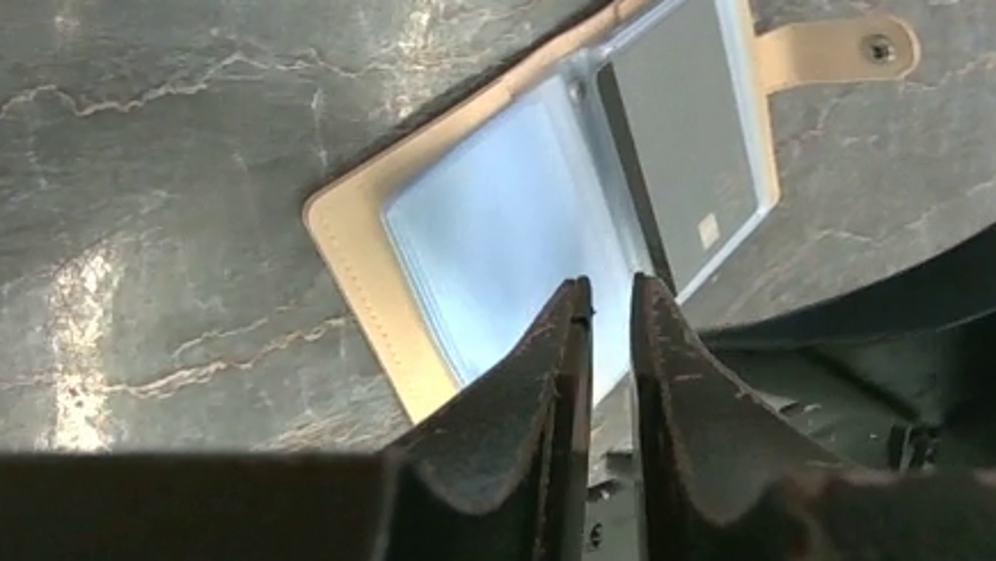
forward reach from the jaw tips to the beige cover at [852, 49] ... 14.0 cm
the beige cover at [852, 49] L/R of the fingertips ... right
